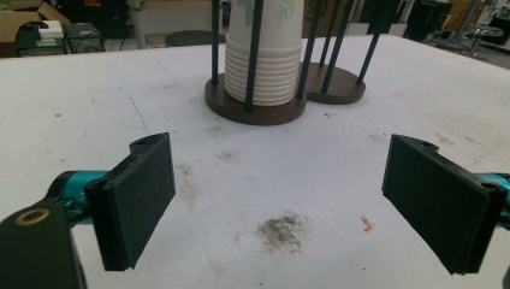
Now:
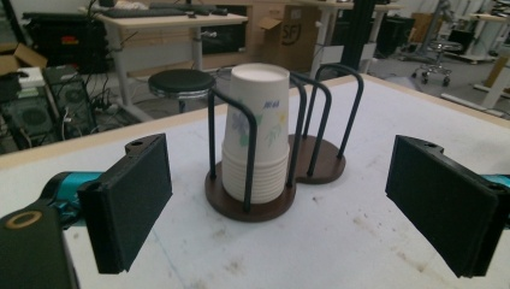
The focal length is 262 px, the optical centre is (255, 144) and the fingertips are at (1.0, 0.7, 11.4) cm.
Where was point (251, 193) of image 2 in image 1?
[254, 90]
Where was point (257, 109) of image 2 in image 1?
out of view
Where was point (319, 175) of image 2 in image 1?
[334, 93]
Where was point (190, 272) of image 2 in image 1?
[176, 156]
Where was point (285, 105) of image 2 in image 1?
out of view
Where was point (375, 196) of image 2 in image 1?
[397, 120]
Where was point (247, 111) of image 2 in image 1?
out of view
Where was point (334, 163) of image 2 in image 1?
[353, 87]
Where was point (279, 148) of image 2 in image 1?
[291, 33]
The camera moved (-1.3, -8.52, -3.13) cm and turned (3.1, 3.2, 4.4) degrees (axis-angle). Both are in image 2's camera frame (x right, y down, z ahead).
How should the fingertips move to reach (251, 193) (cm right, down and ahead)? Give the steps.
Match in image 1: (254, 90)
Lens distortion: small
Corrected for the turn = (254, 90) rotated by (-3.1, -3.2, -4.4) degrees = (236, 105)
Parallax in y = 105 − 193 = -88 px
Pixels from centre = 105 − 144 = -39 px
Depth = (focal length × move down − pixels from centre × move ahead) ÷ parallax = (262 × (-8.52) − (-39) × (-3.13)) ÷ (-88) = (-2232.24 − 122.07) ÷ (-88) = -2354.31 ÷ (-88) = 26.8 cm
Right of the camera = (x − centre x) × depth ÷ focal length = (251 − 255) × 26.8 ÷ 262 = -0.4 cm
Down from the camera = (y − centre y) × depth ÷ focal length = (193 − 144) × 26.8 ÷ 262 = 5.0 cm
Offset = (right, down, depth) − fingertips = (-0.4, 5.0, 26.8) − (1.0, 0.7, 11.4) = (-1.4, 4.3, 15.4) cm
Between the fingers? no
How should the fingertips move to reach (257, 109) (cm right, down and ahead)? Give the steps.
Match in image 1: out of view, so can't triangulate
Depth by eye ≈ 22.8 cm
Right of the camera = (x − centre x) × depth ÷ focal length = (257 − 255) × 22.8 ÷ 262 = 0.2 cm
Down from the camera = (y − centre y) × depth ÷ focal length = (109 − 144) × 22.8 ÷ 262 = -3.0 cm
Offset = (right, down, depth) − fingertips = (0.2, -3.0, 22.8) − (1.0, 0.7, 11.4) = (-0.8, -3.7, 11.4) cm
Between the fingers? no
